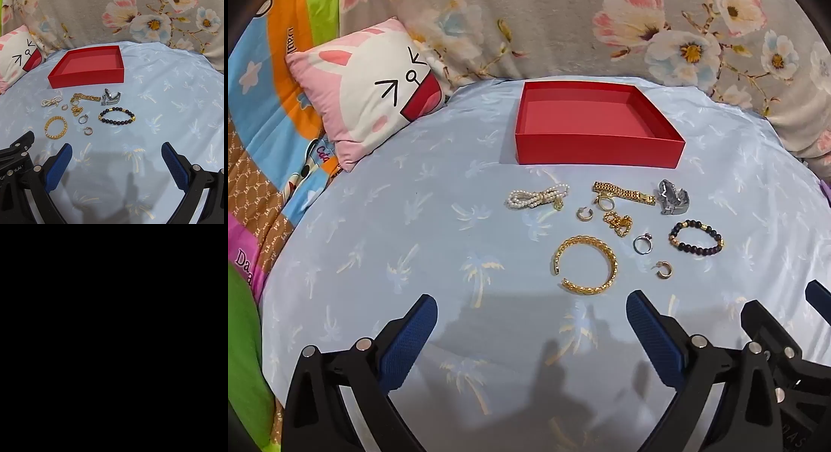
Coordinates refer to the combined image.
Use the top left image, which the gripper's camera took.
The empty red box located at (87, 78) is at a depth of 32.0 cm.
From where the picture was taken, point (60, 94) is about 31.9 cm away.
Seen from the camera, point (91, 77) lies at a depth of 31.8 cm.
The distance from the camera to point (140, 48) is 47.3 cm.
